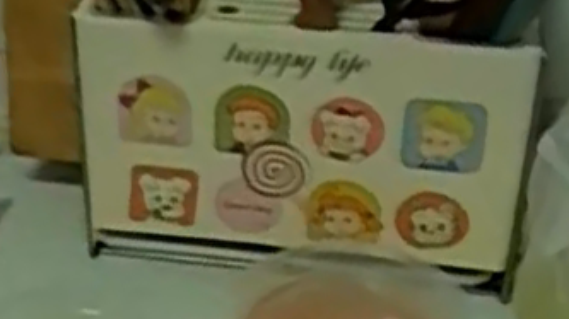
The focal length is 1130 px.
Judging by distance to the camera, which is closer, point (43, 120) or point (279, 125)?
point (279, 125)

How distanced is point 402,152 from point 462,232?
0.280 ft

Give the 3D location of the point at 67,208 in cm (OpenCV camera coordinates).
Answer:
(-19.8, 4.5, 102.7)

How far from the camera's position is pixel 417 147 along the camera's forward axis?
868 mm

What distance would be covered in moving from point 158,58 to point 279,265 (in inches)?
7.69

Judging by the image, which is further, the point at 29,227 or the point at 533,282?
the point at 29,227

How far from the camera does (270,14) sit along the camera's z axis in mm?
856

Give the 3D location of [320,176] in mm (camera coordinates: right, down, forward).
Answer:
(28, 14, 895)

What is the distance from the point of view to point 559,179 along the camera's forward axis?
81.8 centimetres

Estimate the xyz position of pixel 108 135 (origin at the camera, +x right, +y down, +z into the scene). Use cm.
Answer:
(-14.0, -1.9, 89.5)

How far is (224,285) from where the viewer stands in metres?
0.940

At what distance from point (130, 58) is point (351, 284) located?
0.784ft

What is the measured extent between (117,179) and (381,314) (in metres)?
0.245

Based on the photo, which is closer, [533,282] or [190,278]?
[533,282]

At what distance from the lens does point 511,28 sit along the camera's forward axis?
82.3 cm

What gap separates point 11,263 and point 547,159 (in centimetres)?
45.6

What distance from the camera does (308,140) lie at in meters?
0.880

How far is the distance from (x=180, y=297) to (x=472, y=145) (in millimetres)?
271

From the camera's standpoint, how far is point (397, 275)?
0.910 m

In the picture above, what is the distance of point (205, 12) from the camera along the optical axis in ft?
2.801

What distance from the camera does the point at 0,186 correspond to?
1.049m
